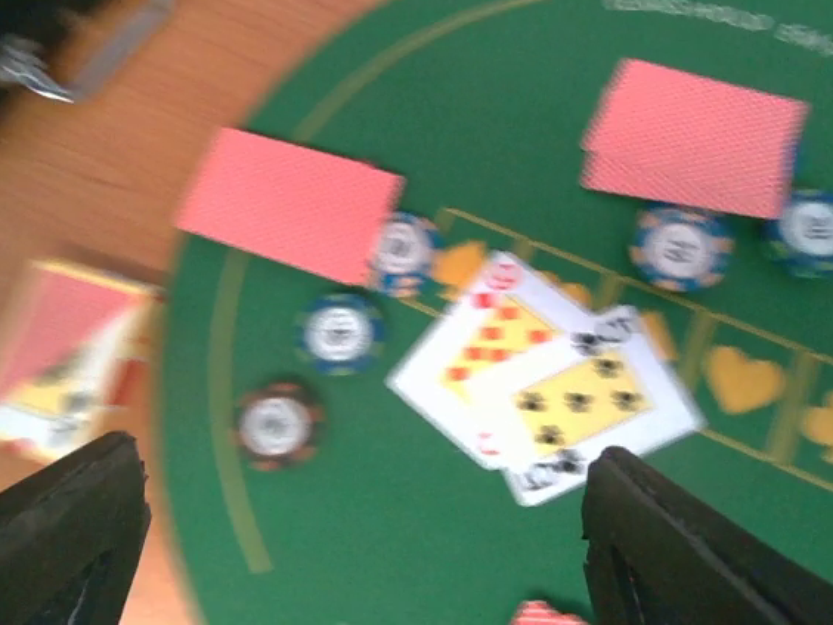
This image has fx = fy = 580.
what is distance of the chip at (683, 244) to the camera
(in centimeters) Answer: 27.4 cm
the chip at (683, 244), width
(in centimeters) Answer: 4.6 cm
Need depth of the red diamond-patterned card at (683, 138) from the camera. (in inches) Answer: 11.6 in
